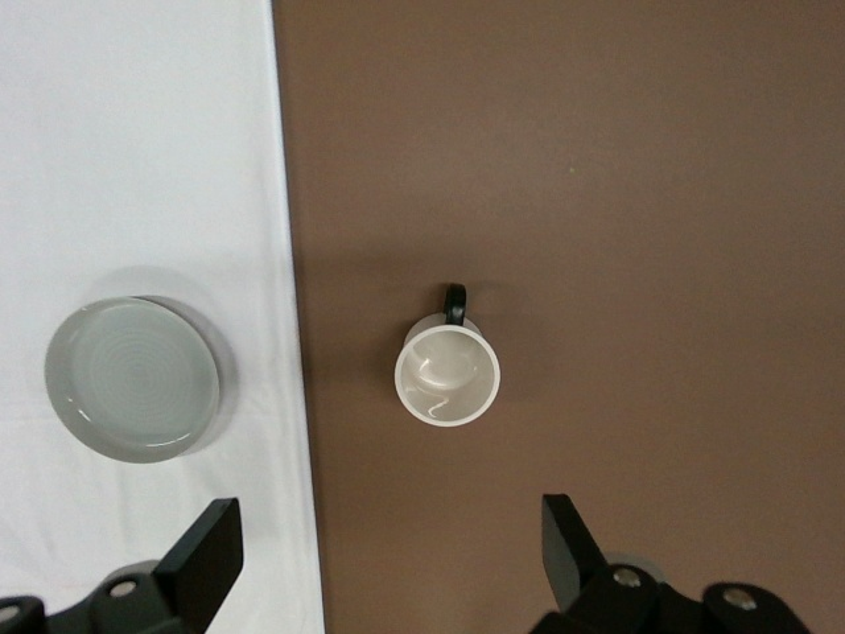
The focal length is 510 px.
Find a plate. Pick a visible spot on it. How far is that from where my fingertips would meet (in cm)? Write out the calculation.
Where the fingertips would meet: at (392, 505), depth ≈ 16.4 cm
Plate: at (130, 370), depth ≈ 55.1 cm
Forward = object depth − fingertip depth = 55.1 − 16.4 = 38.7 cm
Right of the fingertips ≈ -31.1 cm
Down from the fingertips ≈ -0.4 cm
Distance = √(forward² + right² + down²) = √(38.7² + (-31.1)² + (-0.4)²) = 49.6 cm
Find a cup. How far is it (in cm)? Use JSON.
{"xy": [446, 375], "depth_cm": 54.6}
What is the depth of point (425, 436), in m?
0.56
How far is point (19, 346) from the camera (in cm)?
55.2
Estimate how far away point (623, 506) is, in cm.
57.1
